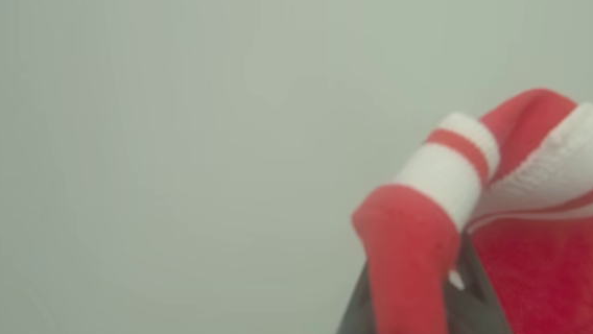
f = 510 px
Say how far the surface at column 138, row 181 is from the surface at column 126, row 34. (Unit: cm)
The surface at column 126, row 34 lies at a distance from the surface at column 138, row 181 of about 14.8 centimetres.
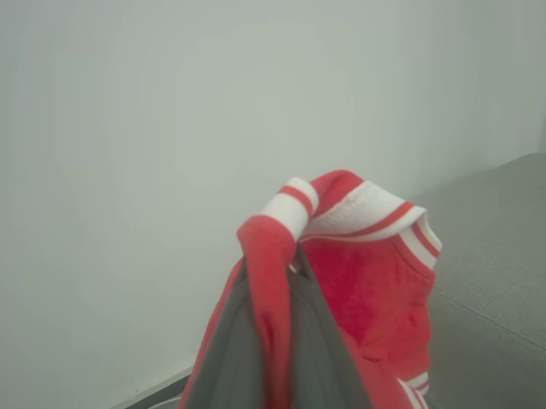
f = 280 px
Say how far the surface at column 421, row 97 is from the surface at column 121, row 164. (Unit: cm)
The surface at column 121, row 164 lies at a distance from the surface at column 421, row 97 of about 84.3 centimetres.
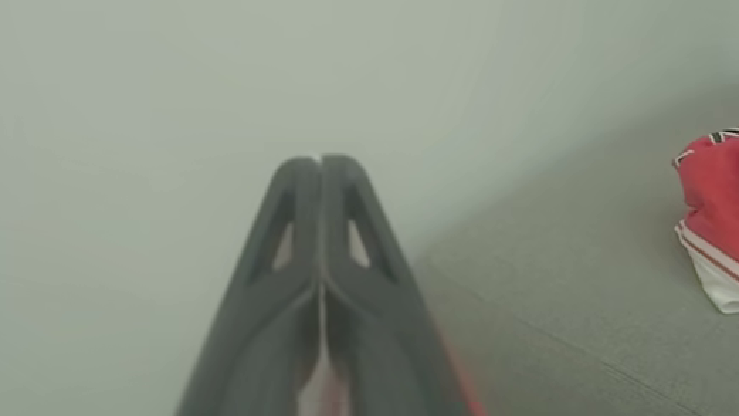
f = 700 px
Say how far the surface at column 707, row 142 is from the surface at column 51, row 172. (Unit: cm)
The surface at column 51, row 172 lies at a distance from the surface at column 707, row 142 of about 57.4 centimetres.
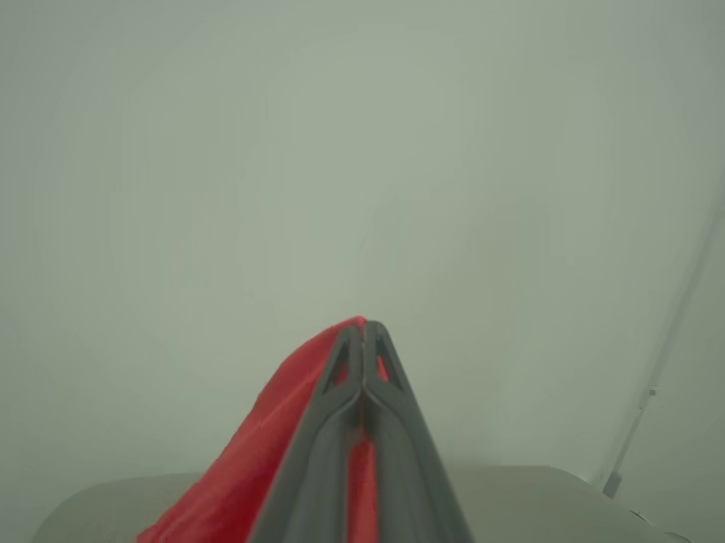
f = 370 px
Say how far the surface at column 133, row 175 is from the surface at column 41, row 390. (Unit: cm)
The surface at column 41, row 390 lies at a distance from the surface at column 133, row 175 of about 36.4 centimetres.
